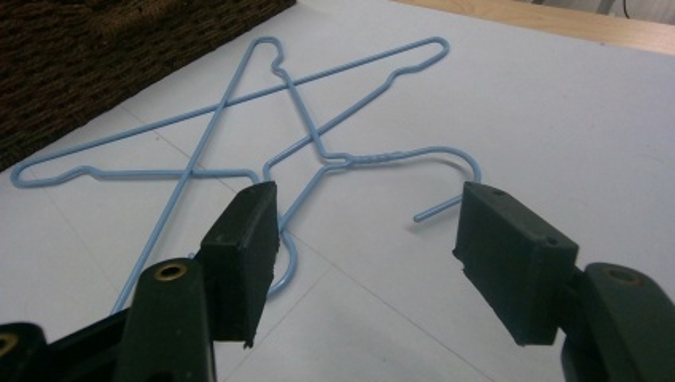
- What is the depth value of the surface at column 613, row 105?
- approx. 0.247 meters
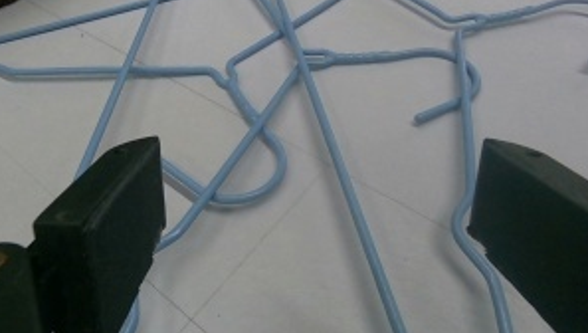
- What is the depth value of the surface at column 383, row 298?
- approx. 0.166 meters
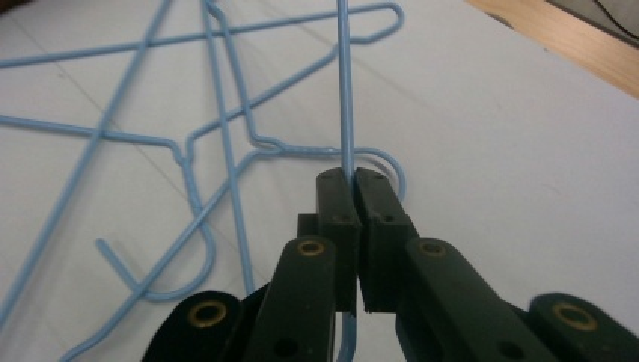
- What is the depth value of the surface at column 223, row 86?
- approx. 0.240 meters
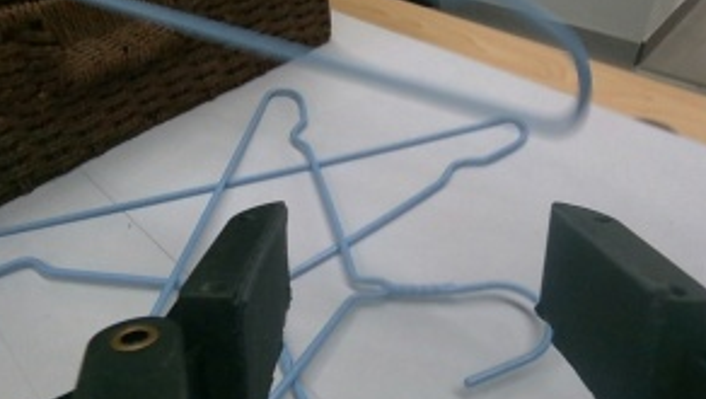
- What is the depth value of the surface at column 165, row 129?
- approx. 0.403 meters
